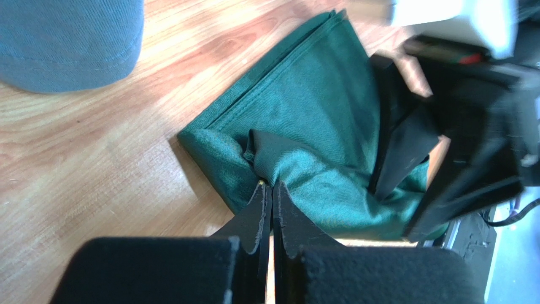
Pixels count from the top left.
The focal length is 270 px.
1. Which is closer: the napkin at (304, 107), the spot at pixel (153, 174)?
the spot at pixel (153, 174)
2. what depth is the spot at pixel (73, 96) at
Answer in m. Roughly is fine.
0.13 m
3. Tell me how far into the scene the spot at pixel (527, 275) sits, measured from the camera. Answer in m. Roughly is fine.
0.47 m
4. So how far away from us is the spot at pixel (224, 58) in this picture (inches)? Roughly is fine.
7 in
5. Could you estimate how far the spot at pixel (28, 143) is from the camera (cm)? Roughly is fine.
12 cm
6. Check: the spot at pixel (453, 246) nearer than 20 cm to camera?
no
